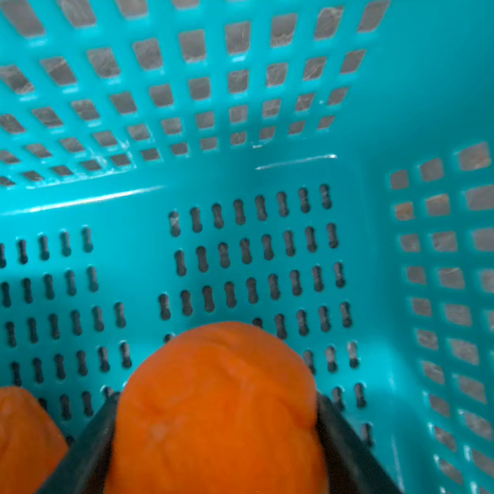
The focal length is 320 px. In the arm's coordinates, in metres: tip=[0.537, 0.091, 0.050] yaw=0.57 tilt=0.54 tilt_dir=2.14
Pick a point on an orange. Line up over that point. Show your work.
Orange: pixel (186, 436)
Where the gripper would land: (228, 408)
Offset right in the image: about -0.009 m
Offset up in the image: about 0.006 m, ignoring height (the point only appears below the landing spot because of the viewpoint)
Image right, in the arm's axes = (cos(yaw), sin(yaw)) = (cos(0.57), sin(0.57)) = (0.842, 0.540)
Image up, in the arm's axes = (-sin(yaw), cos(yaw)) = (-0.540, 0.842)
Move = offset right * image right + offset up * image up = -0.009 * (0.842, 0.540) + 0.006 * (-0.540, 0.842) = (-0.011, 0.000) m
Goal = tip + move = (0.537, 0.091) + (-0.011, 0.000) = (0.526, 0.091) m
Distance to move = sqrt((-0.011)^2 + 0.000^2) = 0.011 m
Already lined up (within 0.02 m)? 0.011 < 0.02, so yes
